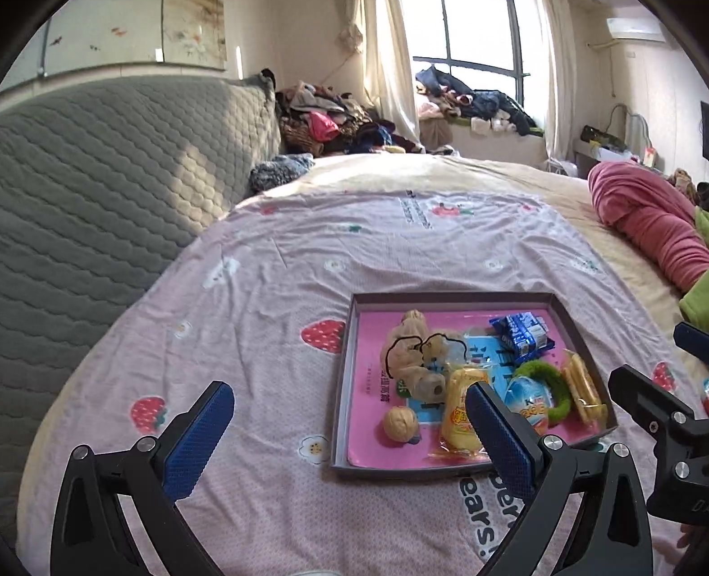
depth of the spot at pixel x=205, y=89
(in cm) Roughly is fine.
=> From where the picture was taken, the spot at pixel x=205, y=89 is about 76 cm away.
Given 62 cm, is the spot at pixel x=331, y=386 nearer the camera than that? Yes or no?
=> Yes.
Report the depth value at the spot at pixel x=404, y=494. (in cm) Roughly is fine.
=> The spot at pixel x=404, y=494 is at a depth of 19 cm.
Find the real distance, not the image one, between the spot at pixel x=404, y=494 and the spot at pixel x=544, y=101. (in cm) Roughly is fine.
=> The spot at pixel x=404, y=494 and the spot at pixel x=544, y=101 are 324 cm apart.
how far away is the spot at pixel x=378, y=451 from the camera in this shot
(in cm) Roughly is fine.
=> The spot at pixel x=378, y=451 has a depth from the camera of 23 cm.
